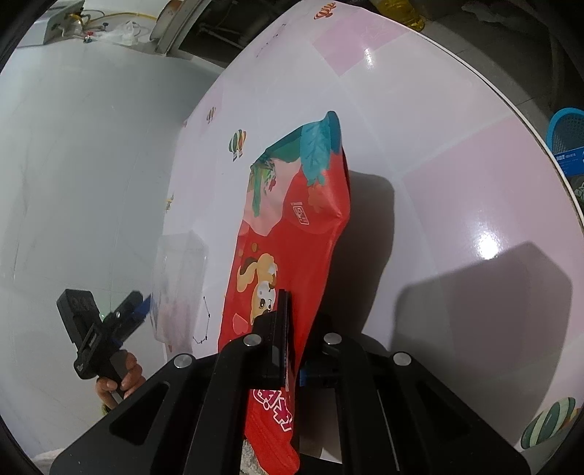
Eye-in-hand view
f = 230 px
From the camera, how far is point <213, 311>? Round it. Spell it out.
Nine inches.
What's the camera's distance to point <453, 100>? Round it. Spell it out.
Three inches.
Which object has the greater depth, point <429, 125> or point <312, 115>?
Point <312, 115>.
